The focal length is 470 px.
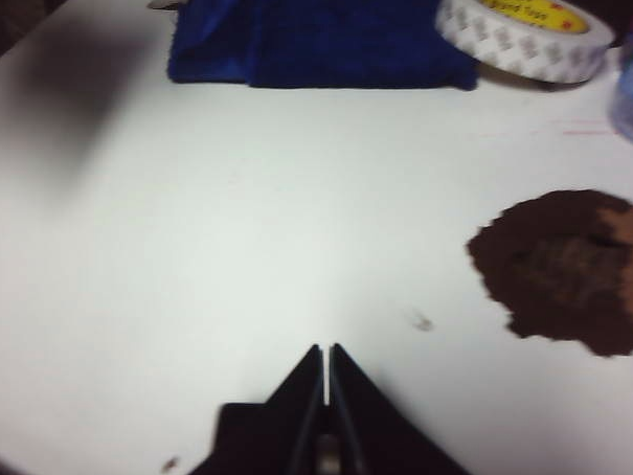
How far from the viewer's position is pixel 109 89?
0.304 m

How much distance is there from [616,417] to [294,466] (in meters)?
0.142

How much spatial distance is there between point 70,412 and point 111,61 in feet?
0.855

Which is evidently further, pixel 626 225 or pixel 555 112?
pixel 555 112

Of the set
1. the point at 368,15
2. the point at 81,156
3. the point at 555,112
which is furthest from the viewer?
the point at 368,15

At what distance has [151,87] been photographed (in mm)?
309

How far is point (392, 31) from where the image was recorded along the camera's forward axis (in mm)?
321

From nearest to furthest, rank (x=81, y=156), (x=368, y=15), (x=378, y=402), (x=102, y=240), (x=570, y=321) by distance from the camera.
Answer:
(x=378, y=402) → (x=570, y=321) → (x=102, y=240) → (x=81, y=156) → (x=368, y=15)

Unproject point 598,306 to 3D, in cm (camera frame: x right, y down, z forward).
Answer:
(11.3, 2.7, 19.1)

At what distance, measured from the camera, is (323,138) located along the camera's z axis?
26.8 cm

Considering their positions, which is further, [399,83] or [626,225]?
[399,83]

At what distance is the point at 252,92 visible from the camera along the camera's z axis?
12.00 inches

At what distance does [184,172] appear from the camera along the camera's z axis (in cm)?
24.5

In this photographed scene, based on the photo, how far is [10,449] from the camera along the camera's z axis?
5.76 inches

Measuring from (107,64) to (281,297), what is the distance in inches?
9.39

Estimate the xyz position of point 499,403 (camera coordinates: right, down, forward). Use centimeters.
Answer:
(6.1, 5.6, 16.1)

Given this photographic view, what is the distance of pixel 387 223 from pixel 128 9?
32.7cm

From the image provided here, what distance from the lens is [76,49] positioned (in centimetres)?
34.4

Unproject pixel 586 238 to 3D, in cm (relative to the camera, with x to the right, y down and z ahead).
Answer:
(12.3, 0.0, 21.8)

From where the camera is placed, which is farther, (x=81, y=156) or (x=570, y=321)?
(x=81, y=156)

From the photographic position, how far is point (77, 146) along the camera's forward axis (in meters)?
0.260

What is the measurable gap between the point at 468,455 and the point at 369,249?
89mm

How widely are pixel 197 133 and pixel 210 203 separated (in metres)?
0.064
